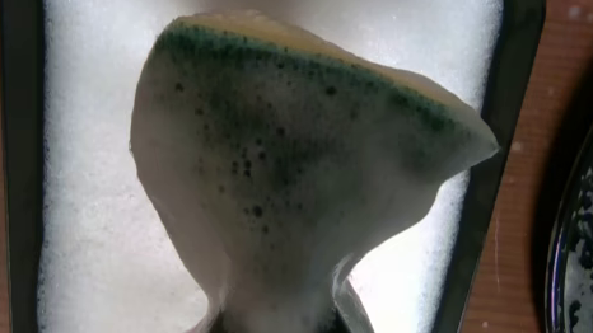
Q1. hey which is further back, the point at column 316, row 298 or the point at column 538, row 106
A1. the point at column 538, row 106

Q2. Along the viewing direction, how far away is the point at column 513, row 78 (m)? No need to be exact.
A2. 0.19 meters

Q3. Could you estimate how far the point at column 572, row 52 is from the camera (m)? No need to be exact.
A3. 0.19 meters

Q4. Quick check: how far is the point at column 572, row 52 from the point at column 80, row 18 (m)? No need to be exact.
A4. 0.22 meters

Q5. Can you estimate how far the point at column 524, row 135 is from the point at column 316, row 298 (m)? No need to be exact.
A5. 0.17 meters

